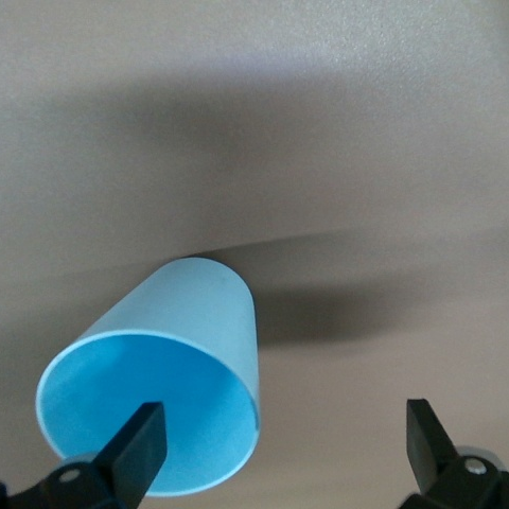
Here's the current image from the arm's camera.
Fingertips: closer than 0.2m to the cup? True or false?
Answer:
true
